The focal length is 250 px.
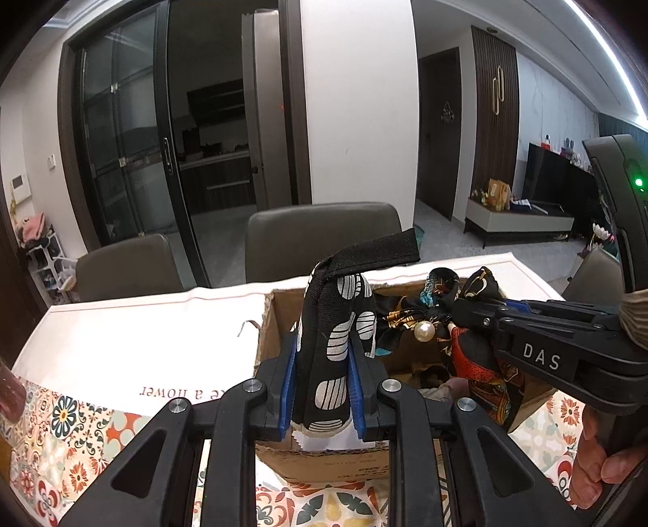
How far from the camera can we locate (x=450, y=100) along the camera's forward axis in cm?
202.4

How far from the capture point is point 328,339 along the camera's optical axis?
95 mm

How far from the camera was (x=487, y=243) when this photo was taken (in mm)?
2106

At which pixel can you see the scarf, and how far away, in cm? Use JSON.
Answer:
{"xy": [446, 304], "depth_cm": 18.5}

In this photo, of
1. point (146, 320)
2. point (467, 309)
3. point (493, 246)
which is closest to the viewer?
point (467, 309)

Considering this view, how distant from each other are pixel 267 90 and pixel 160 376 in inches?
54.40

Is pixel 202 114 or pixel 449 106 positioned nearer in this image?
pixel 449 106

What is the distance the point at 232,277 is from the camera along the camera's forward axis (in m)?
1.82

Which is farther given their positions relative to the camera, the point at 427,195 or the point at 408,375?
the point at 427,195

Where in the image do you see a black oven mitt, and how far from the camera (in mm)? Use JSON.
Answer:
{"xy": [338, 337], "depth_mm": 96}

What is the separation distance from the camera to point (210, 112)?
2.52 m

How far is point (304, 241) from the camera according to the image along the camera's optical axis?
55.8 cm

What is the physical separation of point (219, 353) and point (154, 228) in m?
1.38

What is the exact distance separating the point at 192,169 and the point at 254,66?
7.095ft

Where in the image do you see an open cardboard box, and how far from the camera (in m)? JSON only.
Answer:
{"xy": [280, 320], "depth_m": 0.239}

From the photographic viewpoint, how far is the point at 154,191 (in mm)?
1178

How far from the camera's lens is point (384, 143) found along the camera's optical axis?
112.5 centimetres

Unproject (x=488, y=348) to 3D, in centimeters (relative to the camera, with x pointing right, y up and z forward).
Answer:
(10.6, -4.6, 12.7)

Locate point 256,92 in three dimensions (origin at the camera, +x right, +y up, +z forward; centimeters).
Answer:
(-35.9, 101.8, 107.9)

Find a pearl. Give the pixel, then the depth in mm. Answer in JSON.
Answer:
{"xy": [424, 331], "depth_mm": 174}

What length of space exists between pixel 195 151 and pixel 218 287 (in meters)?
2.36
